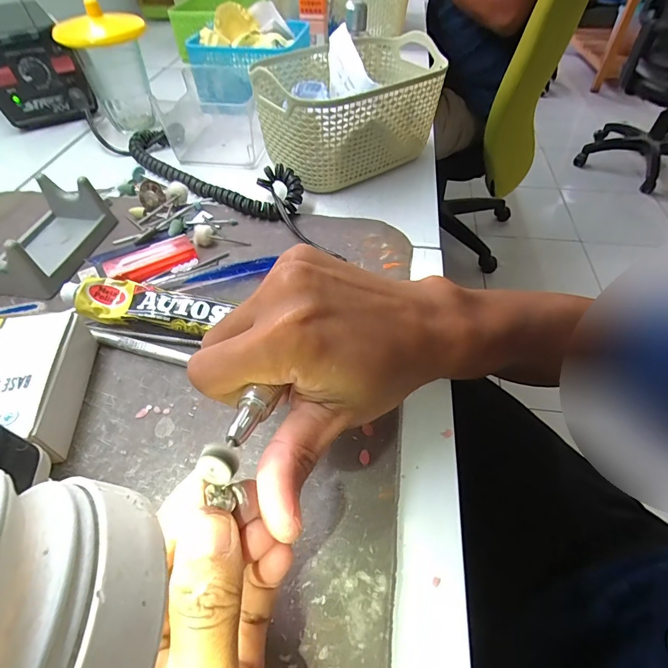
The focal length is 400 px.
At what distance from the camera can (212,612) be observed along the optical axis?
0.362 ft

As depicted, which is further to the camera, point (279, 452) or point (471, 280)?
point (471, 280)

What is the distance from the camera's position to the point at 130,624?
0.072 m

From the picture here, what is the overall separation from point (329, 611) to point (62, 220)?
347 mm

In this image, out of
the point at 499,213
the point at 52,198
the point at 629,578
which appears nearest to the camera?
the point at 52,198

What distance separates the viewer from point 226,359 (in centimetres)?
15.4

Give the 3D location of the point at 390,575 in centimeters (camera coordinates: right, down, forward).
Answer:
(2.4, 10.3, 17.0)

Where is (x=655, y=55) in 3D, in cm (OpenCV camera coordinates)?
(115.7, -100.5, 144.0)

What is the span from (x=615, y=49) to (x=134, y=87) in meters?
2.587

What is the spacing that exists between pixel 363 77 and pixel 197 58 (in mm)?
236

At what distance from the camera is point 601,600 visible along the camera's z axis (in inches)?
14.45

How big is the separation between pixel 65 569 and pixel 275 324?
0.092 m

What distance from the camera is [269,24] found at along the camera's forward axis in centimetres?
49.6

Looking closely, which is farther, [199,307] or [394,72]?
[394,72]

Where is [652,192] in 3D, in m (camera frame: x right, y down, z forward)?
(1.320, -0.586, 1.655)

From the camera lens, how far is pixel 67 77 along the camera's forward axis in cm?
44.7

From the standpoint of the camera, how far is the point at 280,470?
0.132 metres

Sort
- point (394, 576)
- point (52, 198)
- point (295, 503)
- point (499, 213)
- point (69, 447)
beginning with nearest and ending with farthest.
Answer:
point (295, 503)
point (394, 576)
point (69, 447)
point (52, 198)
point (499, 213)

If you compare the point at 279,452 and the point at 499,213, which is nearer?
the point at 279,452

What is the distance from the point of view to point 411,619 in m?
0.163

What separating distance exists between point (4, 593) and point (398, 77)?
1.586ft

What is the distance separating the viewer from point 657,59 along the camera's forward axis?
4.673ft

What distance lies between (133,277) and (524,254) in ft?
4.763
